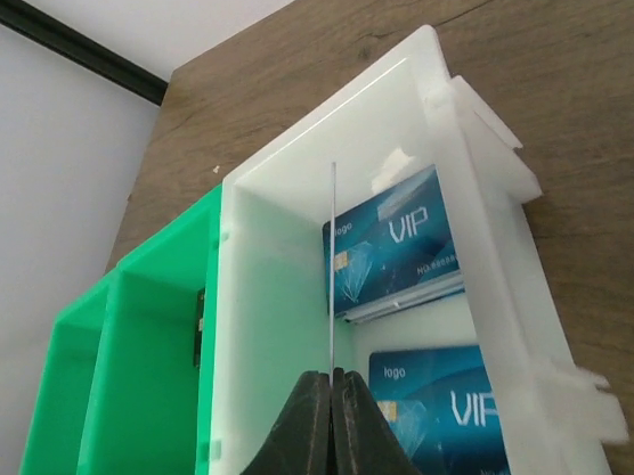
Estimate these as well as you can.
Ranking pixel [398, 25] and pixel [606, 248] by depth, the farther comes out as pixel [398, 25].
Of pixel [260, 60] and pixel [23, 264], the one in front from the camera's view is pixel [260, 60].
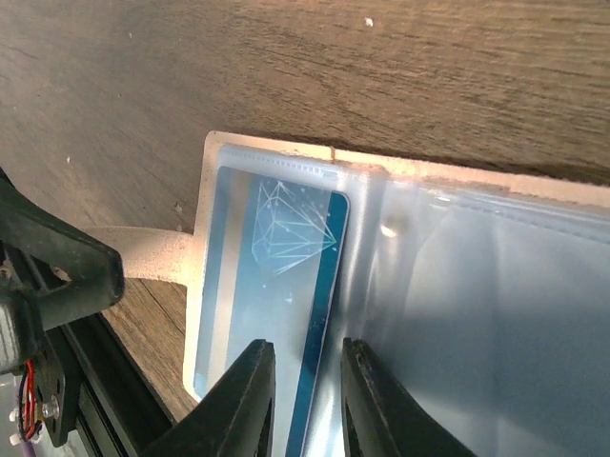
Ranking pixel [533, 201] and pixel [44, 44] by depth, the farther comes out as pixel [44, 44].
Of pixel [167, 416] and pixel [399, 327], the one in front from the camera's view is pixel [399, 327].
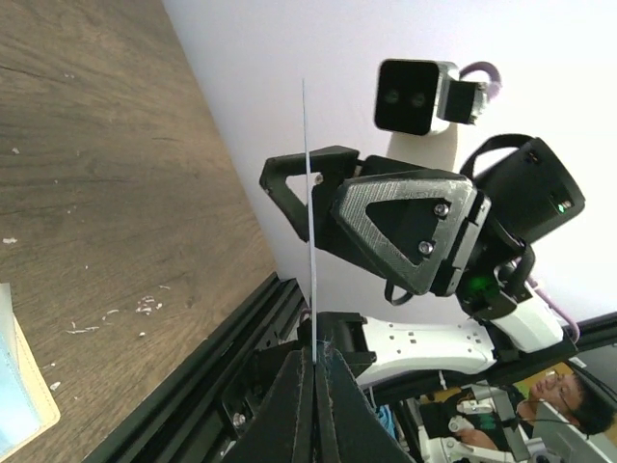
Of pixel [231, 185] and pixel [425, 68], the one in front from the camera's view is pixel [425, 68].
